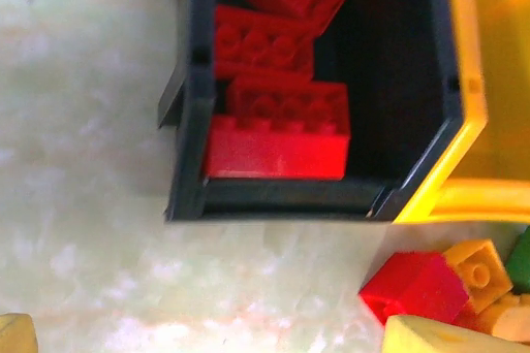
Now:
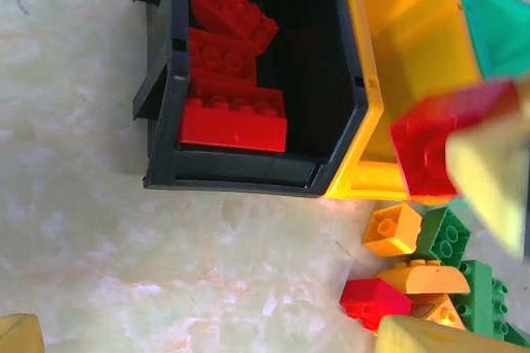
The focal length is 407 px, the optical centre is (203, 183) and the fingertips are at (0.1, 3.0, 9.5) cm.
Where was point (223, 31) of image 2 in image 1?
[272, 8]
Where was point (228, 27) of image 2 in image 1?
[279, 1]
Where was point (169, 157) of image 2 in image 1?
[195, 189]
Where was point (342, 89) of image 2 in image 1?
[429, 93]
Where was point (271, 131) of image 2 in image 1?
[326, 154]
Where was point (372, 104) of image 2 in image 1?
[470, 116]
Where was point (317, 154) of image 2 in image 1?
[388, 176]
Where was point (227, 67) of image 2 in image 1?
[275, 57]
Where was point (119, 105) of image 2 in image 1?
[142, 110]
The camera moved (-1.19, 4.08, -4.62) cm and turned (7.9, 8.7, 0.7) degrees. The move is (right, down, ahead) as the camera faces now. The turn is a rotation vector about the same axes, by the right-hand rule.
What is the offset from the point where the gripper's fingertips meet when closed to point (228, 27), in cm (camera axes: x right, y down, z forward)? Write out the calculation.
Same point in image 1: (279, 1)
Lens distortion: small
Corrected for the turn = (279, 1) rotated by (-7.9, -8.7, -0.7) degrees = (212, 67)
Parallax in y = 67 − 27 = 40 px
Pixels from centre = 67 − 183 = -116 px
Depth = (focal length × move down − pixels from centre × move ahead) ÷ parallax = (407 × 4.08 − (-116) × (-4.62)) ÷ 40 = (1660.56 − 535.92) ÷ 40 = 1124.64 ÷ 40 = 28.1 cm
Right of the camera = (x − centre x) × depth ÷ focal length = (228 − 203) × 28.1 ÷ 407 = 1.7 cm
Down from the camera = (y − centre y) × depth ÷ focal length = (27 − 183) × 28.1 ÷ 407 = -10.8 cm
Offset = (right, down, depth) − fingertips = (1.7, -10.8, 28.1) − (0.1, 3.0, 9.5) = (1.6, -13.8, 18.6) cm
Would closing now pinch that exact spot? no
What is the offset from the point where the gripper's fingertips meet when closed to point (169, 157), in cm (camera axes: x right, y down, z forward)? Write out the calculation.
Same point in image 1: (195, 189)
Lens distortion: small
Corrected for the turn = (195, 189) rotated by (-7.9, -8.7, -0.7) degrees = (132, 247)
Parallax in y = 247 − 157 = 90 px
Pixels from centre = 247 − 183 = 64 px
Depth = (focal length × move down − pixels from centre × move ahead) ÷ parallax = (407 × 4.08 − 64 × (-4.62)) ÷ 90 = (1660.56 − (-295.68)) ÷ 90 = 1956.24 ÷ 90 = 21.7 cm
Right of the camera = (x − centre x) × depth ÷ focal length = (169 − 203) × 21.7 ÷ 407 = -1.8 cm
Down from the camera = (y − centre y) × depth ÷ focal length = (157 − 183) × 21.7 ÷ 407 = -1.4 cm
Offset = (right, down, depth) − fingertips = (-1.8, -1.4, 21.7) − (0.1, 3.0, 9.5) = (-1.9, -4.4, 12.2) cm
Would closing now pinch that exact spot? no
